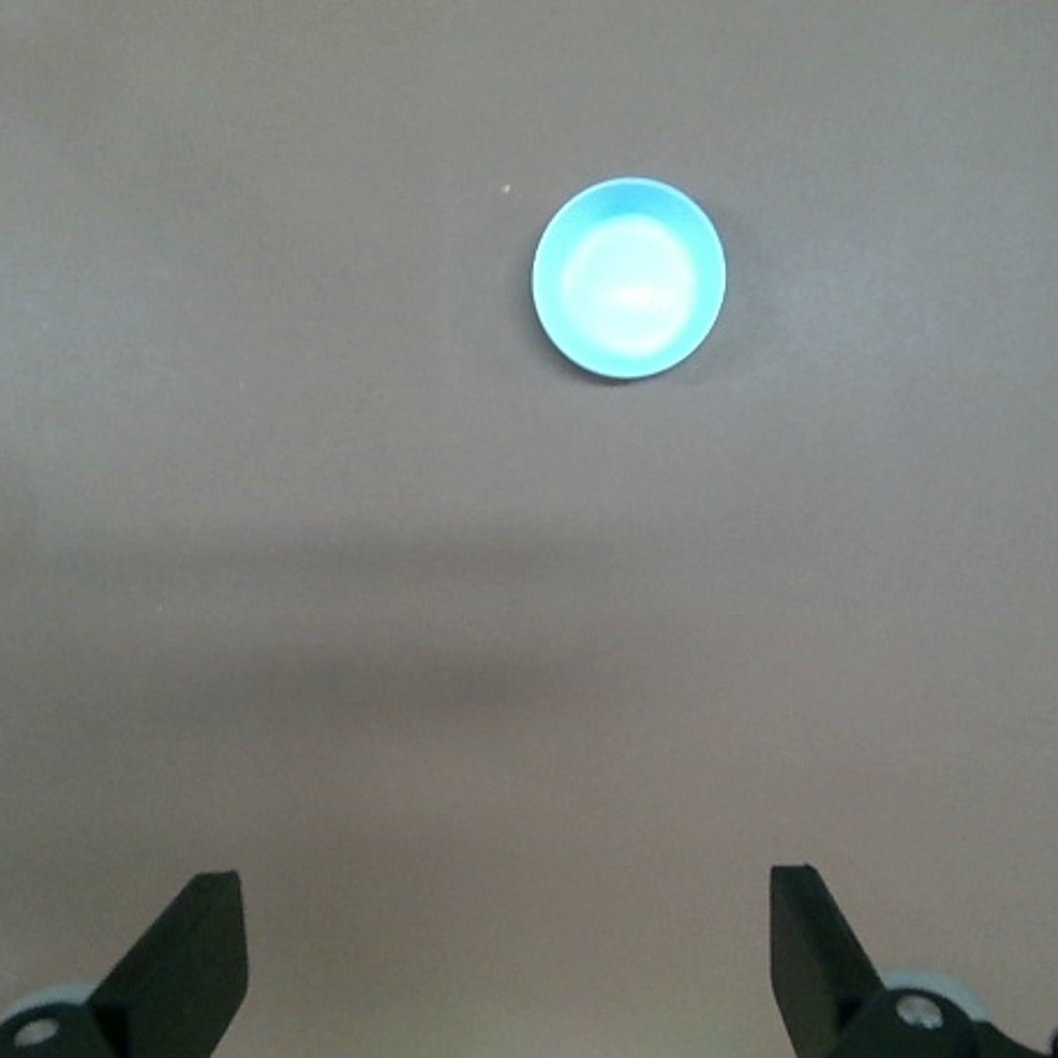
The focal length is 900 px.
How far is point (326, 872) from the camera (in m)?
0.68
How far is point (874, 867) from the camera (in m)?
0.65
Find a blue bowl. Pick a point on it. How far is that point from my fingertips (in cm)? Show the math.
Where the fingertips would meet: pixel (508, 883), depth ≈ 16.4 cm
Blue bowl: pixel (631, 259), depth ≈ 59.3 cm
Ahead = object depth - fingertip depth = 59.3 - 16.4 = 42.9 cm
Right of the fingertips ≈ 5.4 cm
Down from the fingertips ≈ -25.8 cm
Distance = √(ahead² + right² + down²) = √(42.9² + 5.4² + (-25.8)²) = 50.4 cm
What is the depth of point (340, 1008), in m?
0.70
